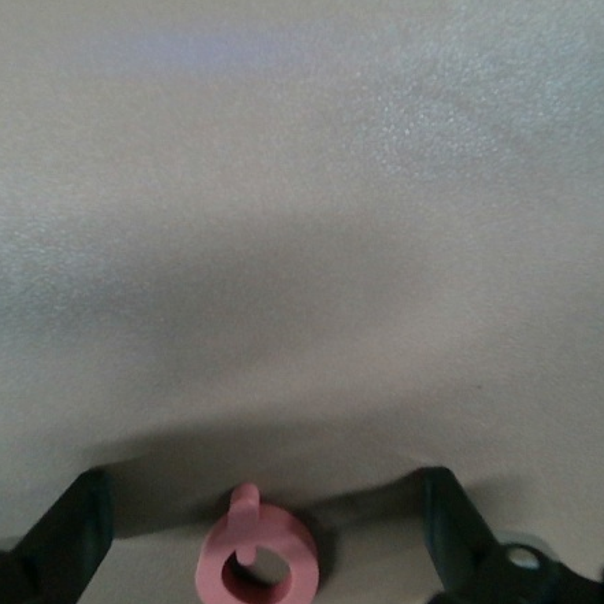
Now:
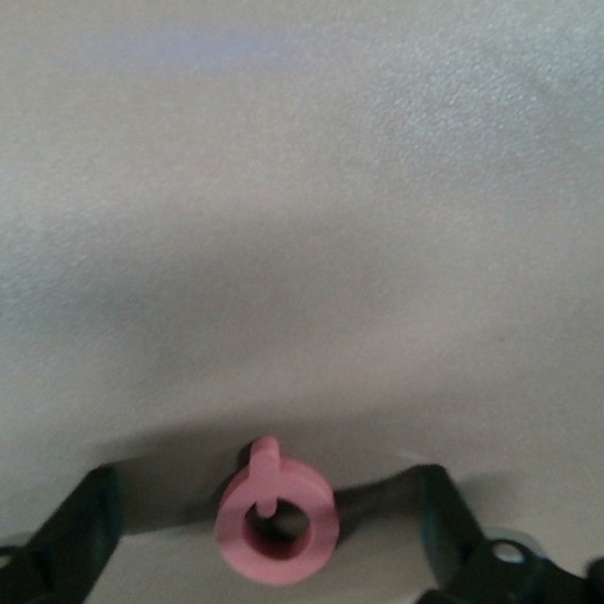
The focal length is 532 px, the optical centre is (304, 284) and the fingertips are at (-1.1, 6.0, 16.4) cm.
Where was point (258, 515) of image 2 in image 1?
[238, 562]
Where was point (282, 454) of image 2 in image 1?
[262, 501]
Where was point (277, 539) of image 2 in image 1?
[259, 585]
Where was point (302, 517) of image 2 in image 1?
[281, 563]
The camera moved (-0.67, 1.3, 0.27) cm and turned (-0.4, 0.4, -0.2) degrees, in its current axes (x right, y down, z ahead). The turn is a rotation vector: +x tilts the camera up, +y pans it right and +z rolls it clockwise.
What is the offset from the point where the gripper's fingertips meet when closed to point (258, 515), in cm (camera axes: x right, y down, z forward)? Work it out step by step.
Match in image 1: (238, 562)
Lens distortion: small
Corrected for the turn = (238, 562) rotated by (0.4, -0.4, 0.2) degrees = (234, 557)
Disparity in y = 557 - 515 = 42 px
Pixels from centre = 557 - 284 = 273 px
Depth = (focal length × move down - pixels from centre × move ahead) / disparity = (532 × 1.3 - 273 × 0.27) / 42 = (691.6 - 73.71) / 42 = 617.89 / 42 = 14.7 cm
Right of the camera = (x - centre x) × depth / focal length = (258 - 304) × 14.7 / 532 = -1.3 cm
Down from the camera = (y - centre y) × depth / focal length = (515 - 284) × 14.7 / 532 = 6.4 cm
From the fingertips = (right, down, depth) - fingertips = (-1.3, 6.4, 14.7) - (-1.1, 6.0, 16.4) = (-0.2, 0.4, -1.7) cm
Between the fingers? yes
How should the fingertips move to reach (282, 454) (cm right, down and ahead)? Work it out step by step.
Match in image 1: (262, 501)
Lens distortion: small
Corrected for the turn = (262, 501) rotated by (0.4, -0.4, 0.2) degrees = (258, 497)
Disparity in y = 497 - 454 = 43 px
Pixels from centre = 497 - 284 = 213 px
Depth = (focal length × move down - pixels from centre × move ahead) / disparity = (532 × 1.3 - 213 × 0.27) / 43 = (691.6 - 57.51) / 43 = 634.09 / 43 = 14.7 cm
Right of the camera = (x - centre x) × depth / focal length = (282 - 304) × 14.7 / 532 = -0.6 cm
Down from the camera = (y - centre y) × depth / focal length = (454 - 284) × 14.7 / 532 = 4.7 cm
From the fingertips = (right, down, depth) - fingertips = (-0.6, 4.7, 14.7) - (-1.1, 6.0, 16.4) = (0.5, -1.3, -1.7) cm
Between the fingers? maybe
